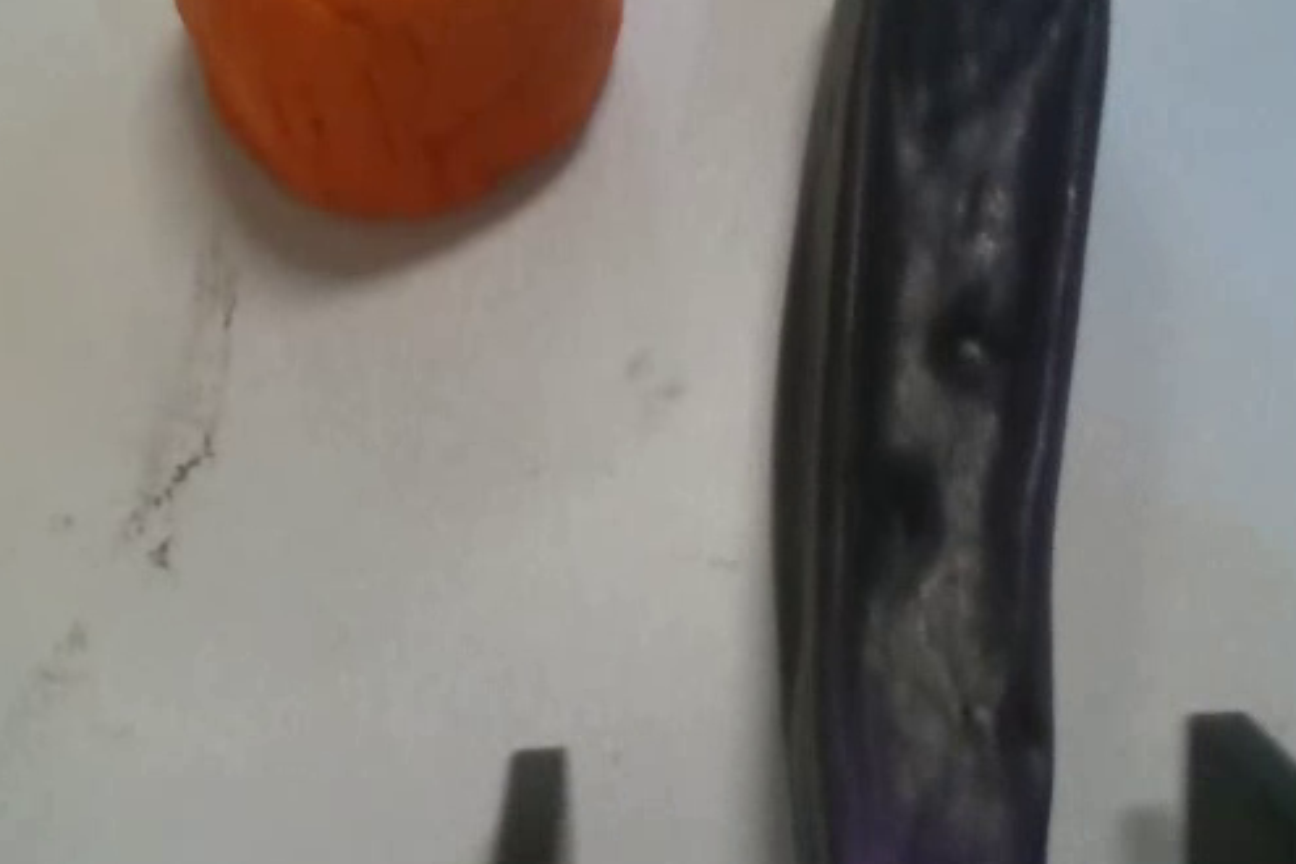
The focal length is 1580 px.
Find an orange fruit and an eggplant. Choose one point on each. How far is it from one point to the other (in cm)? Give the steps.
Orange fruit: at (394, 30), depth ≈ 20.6 cm
Eggplant: at (936, 475), depth ≈ 19.7 cm
Offset in the image plane ≈ 9.0 cm
Depth offset = 20.6 − 19.7 = 0.9 cm
Distance = √(offset in the image plane² + depth offset²) = √(9.0² + 0.9²) = 9.0 cm
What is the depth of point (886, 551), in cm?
19.3
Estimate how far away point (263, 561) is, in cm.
21.9
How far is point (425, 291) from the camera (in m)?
0.233
